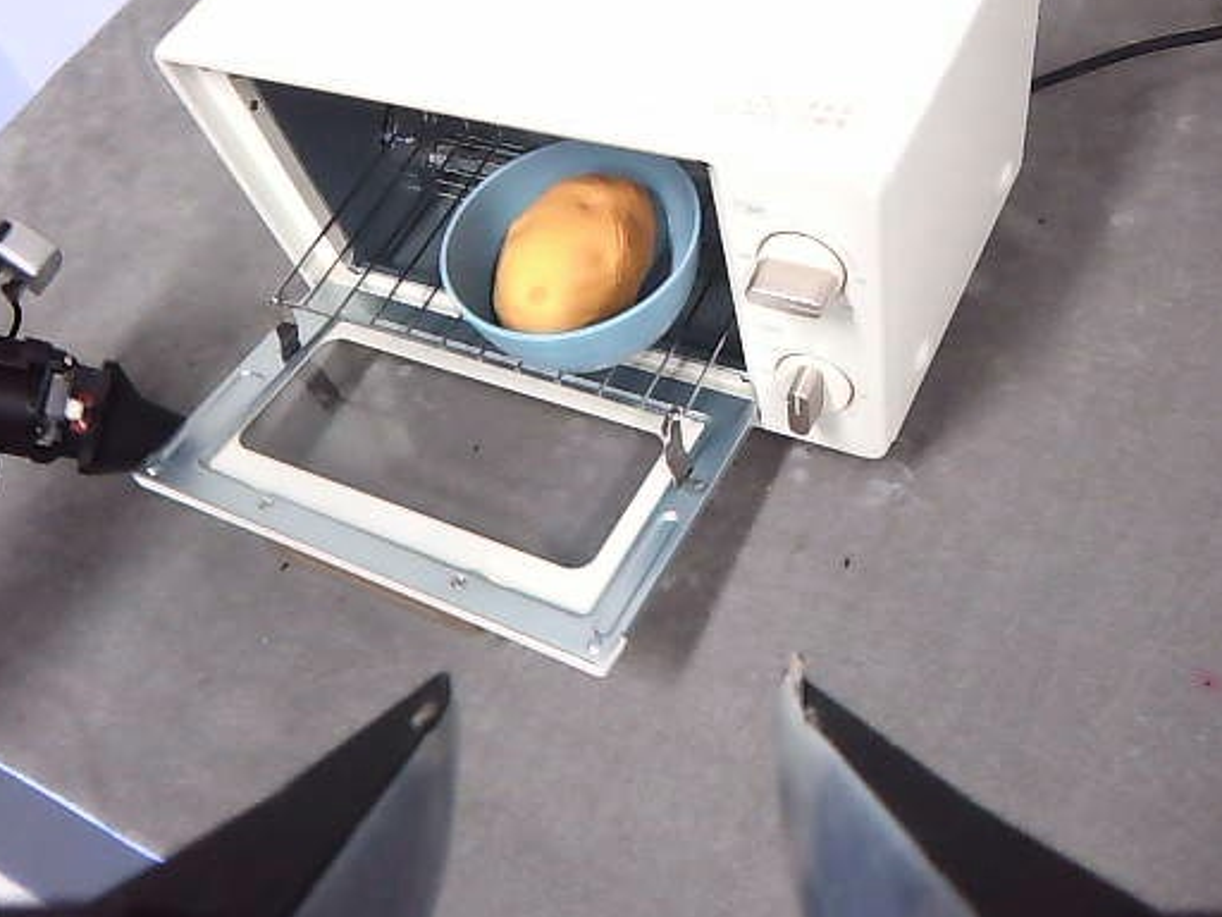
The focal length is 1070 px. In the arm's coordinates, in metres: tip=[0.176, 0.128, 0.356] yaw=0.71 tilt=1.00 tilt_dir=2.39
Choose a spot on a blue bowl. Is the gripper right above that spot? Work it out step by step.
Blue bowl: at (480, 223)
Going straight down, the gripper lands: below the image
Error right in the image ≈ -0.099 m
Error up in the image ≈ 0.339 m
Image right, in the arm's axes = (cos(yaw), sin(yaw)) = (cos(0.71), sin(0.71)) = (0.758, 0.652)
Image up, in the arm's axes = (-sin(yaw), cos(yaw)) = (-0.652, 0.758)
Move = error right × image right + error up × image up = -0.099 × (0.758, 0.652) + 0.339 × (-0.652, 0.758) = (-0.296, 0.192) m
Goal = tip + move = (0.176, 0.128) + (-0.296, 0.192) = (-0.120, 0.320) m
Distance to move = √((-0.296)² + 0.192²) = 0.353 m
Lined up (within 0.02 m)? 0.353 ≥ 0.02, so no
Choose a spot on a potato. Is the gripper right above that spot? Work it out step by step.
Potato: at (576, 259)
Going straight down, the gripper lands: below the image
Error right in the image ≈ -0.051 m
Error up in the image ≈ 0.300 m
Image right, in the arm's axes = (cos(yaw), sin(yaw)) = (cos(0.71), sin(0.71)) = (0.758, 0.652)
Image up, in the arm's axes = (-sin(yaw), cos(yaw)) = (-0.652, 0.758)
Move = error right × image right + error up × image up = -0.051 × (0.758, 0.652) + 0.300 × (-0.652, 0.758) = (-0.234, 0.194) m
Goal = tip + move = (0.176, 0.128) + (-0.234, 0.194) = (-0.058, 0.322) m
Distance to move = √((-0.234)² + 0.194²) = 0.304 m
Lined up (within 0.02 m)? 0.304 ≥ 0.02, so no
